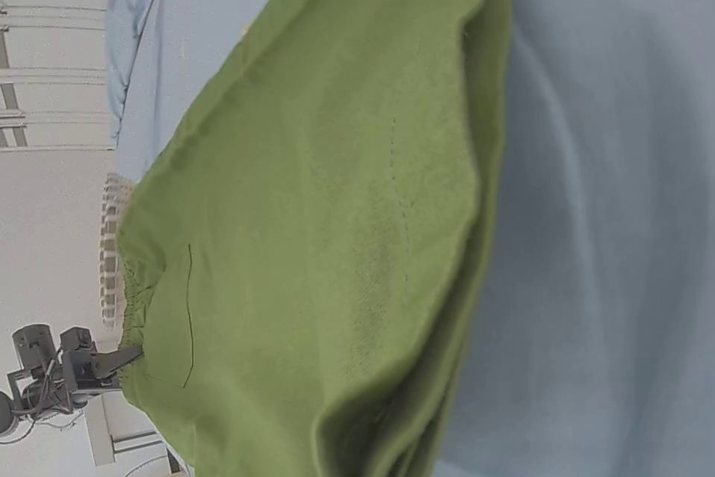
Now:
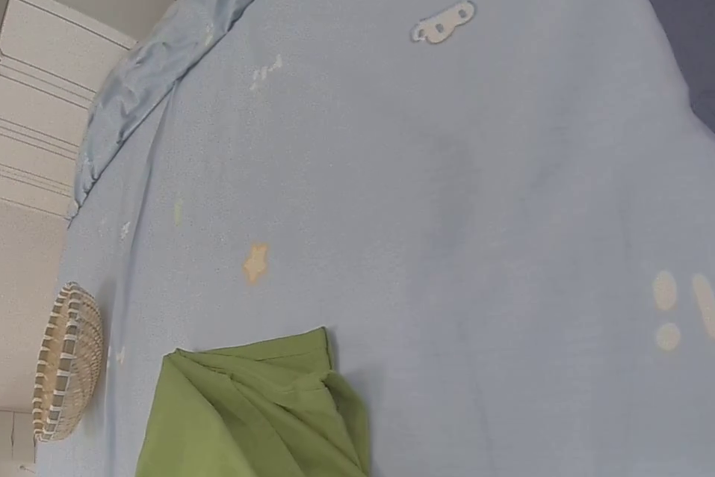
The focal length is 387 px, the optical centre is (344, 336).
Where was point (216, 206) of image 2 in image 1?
[210, 20]
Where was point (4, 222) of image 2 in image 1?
[64, 168]
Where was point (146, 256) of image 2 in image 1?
[167, 113]
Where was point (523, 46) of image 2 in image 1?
out of view
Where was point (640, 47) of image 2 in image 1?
out of view
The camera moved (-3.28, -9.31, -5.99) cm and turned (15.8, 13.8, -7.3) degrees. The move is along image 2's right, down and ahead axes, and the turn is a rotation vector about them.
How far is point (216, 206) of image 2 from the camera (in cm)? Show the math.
Same point in image 1: (210, 20)
Lens distortion: too large to triangulate
Depth: about 39.3 cm
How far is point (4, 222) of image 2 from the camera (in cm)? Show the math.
Same point in image 1: (64, 168)
Lens distortion: too large to triangulate
Depth: about 196.6 cm
